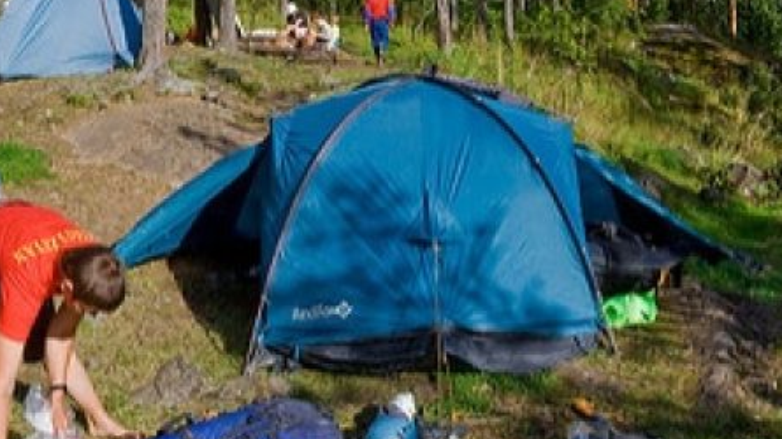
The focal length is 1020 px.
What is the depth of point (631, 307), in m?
7.262
